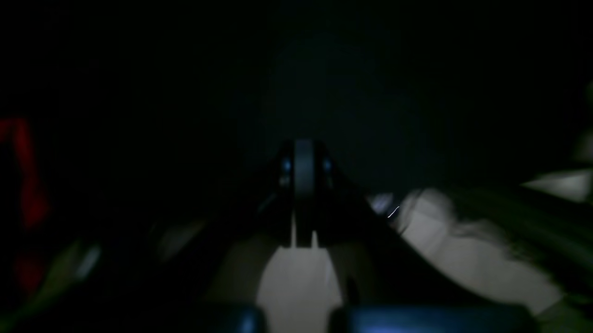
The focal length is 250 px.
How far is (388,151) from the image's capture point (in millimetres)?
142

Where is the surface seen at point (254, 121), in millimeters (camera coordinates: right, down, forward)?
(-25, -25, 135)

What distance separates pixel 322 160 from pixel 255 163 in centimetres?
5.8

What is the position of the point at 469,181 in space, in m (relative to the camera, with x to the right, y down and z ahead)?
(0.100, 0.007, 0.150)

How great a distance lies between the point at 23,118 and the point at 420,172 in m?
0.22

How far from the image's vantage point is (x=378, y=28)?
127 mm

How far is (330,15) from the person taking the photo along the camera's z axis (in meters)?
0.12

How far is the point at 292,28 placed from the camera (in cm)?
12.5

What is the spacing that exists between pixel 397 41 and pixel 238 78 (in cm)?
8.4

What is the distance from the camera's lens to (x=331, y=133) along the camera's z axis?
138mm

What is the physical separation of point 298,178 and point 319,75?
0.210ft

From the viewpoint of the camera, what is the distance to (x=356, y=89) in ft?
0.44

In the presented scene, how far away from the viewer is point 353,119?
0.450 feet

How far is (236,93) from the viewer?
0.13m

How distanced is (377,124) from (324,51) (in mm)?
48

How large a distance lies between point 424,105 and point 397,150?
1.09 inches

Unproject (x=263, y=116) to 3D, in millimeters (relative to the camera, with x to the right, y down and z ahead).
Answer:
(-20, -28, 134)

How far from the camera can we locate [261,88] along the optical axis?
0.13m
